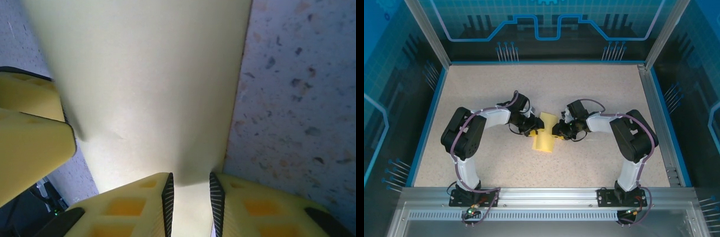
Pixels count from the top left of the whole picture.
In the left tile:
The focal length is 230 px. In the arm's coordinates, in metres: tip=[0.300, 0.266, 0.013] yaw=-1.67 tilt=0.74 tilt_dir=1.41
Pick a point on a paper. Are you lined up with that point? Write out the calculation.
Paper: pixel (148, 42)
Going straight down, the gripper lands at: (196, 181)
Gap right in the picture ~ -0.013 m
Gap up in the picture ~ 0.056 m
Picture right, in the arm's axes = (cos(yaw), sin(yaw)) = (cos(-1.67), sin(-1.67)) = (-0.099, -0.995)
Picture up, in the arm's axes = (-sin(yaw), cos(yaw)) = (0.995, -0.099)
Move = gap right * picture right + gap up * picture up = -0.013 * (-0.099, -0.995) + 0.056 * (0.995, -0.099) = (0.057, 0.007) m
New position = tip + move = (0.300, 0.266) + (0.057, 0.007) = (0.357, 0.273) m
Length of the move = sqrt(0.057**2 + 0.007**2) = 0.057 m
Lined up (within 0.02 m)? 0.057 >= 0.02, so no
